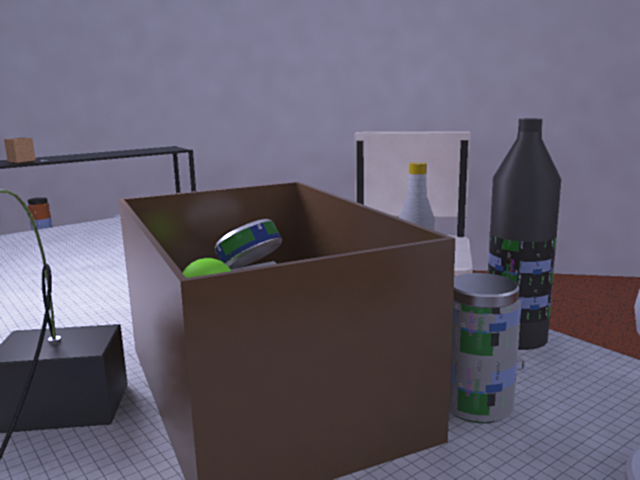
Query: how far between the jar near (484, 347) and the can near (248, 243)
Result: The estimated distance from the can near (248, 243) to the jar near (484, 347) is 30.9 cm.
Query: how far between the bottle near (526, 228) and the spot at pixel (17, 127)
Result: The estimated distance from the spot at pixel (17, 127) to the bottle near (526, 228) is 363.7 cm.
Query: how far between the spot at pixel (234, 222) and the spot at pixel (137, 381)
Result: The estimated distance from the spot at pixel (137, 381) to the spot at pixel (234, 222) is 25.4 cm.
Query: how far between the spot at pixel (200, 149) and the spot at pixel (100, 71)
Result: The estimated distance from the spot at pixel (100, 71) to the spot at pixel (200, 149) is 73.4 cm.
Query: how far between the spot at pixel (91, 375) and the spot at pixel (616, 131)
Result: The estimated distance from the spot at pixel (616, 131) to the spot at pixel (91, 375) is 299.1 cm.
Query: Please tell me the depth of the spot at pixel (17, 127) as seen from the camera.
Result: The image puts the spot at pixel (17, 127) at a depth of 365.7 cm.
